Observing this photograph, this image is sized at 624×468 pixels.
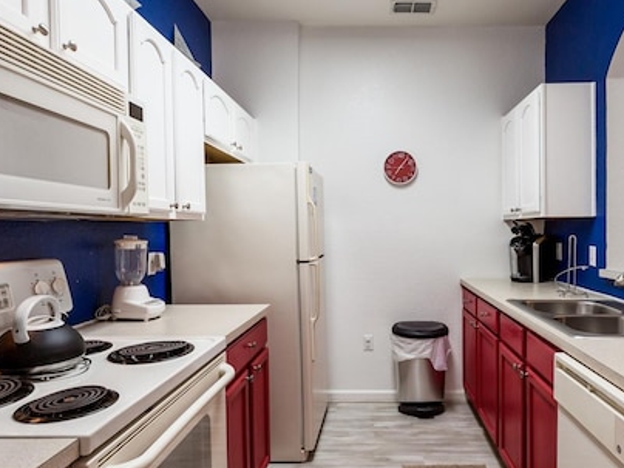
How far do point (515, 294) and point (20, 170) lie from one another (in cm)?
224

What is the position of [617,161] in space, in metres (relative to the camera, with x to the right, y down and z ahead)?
(1.64, -0.39, 2.27)

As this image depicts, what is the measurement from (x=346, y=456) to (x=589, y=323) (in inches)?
58.5

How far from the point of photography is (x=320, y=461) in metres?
2.53

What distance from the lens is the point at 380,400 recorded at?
3322mm

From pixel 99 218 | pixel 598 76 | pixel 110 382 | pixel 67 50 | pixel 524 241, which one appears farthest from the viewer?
pixel 524 241

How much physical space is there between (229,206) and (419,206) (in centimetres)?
145

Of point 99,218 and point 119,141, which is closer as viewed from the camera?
point 119,141

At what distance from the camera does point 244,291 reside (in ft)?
8.37

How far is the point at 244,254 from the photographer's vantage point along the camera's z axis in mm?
2550

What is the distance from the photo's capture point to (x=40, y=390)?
1166 mm

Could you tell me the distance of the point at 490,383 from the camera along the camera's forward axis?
2416mm

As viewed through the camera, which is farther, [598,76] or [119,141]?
[598,76]

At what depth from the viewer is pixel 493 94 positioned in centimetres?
327

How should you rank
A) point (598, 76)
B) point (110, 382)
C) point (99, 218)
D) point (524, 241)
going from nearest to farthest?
point (110, 382) < point (99, 218) < point (598, 76) < point (524, 241)

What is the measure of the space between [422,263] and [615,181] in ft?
4.63

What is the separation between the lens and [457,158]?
329cm

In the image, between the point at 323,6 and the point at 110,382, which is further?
the point at 323,6

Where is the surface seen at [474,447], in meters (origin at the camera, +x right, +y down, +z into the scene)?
(0.95, 1.24, 2.55)

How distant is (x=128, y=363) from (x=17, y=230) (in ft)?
2.05

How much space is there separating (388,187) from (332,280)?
31.5 inches

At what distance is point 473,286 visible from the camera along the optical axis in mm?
2838

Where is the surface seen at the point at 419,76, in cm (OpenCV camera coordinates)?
(80, -116, 332)
